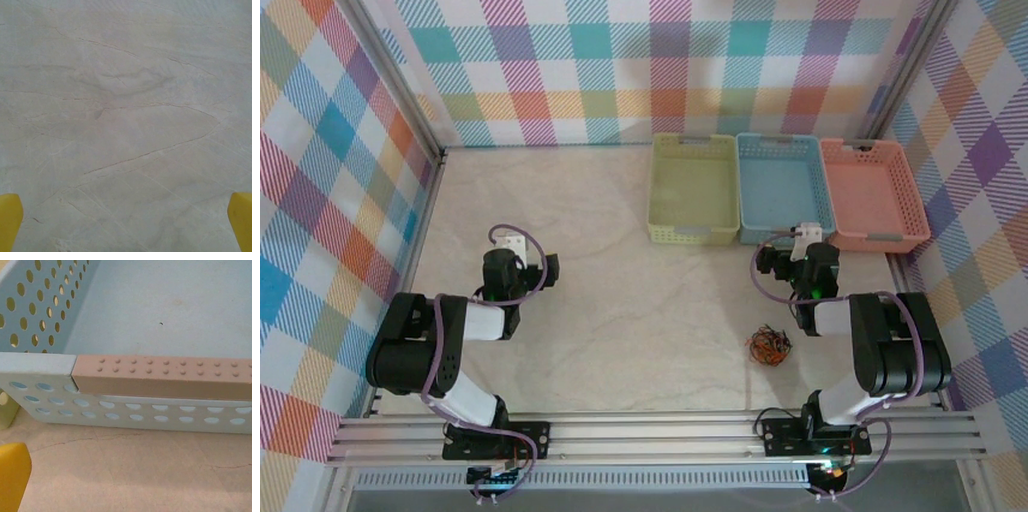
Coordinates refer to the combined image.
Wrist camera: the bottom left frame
How does the arm need to move the fingertips, in the gripper frame, to reach the blue basket near (178,379) in cm?
0.9 cm to the right / 2.6 cm up / 1.2 cm forward.

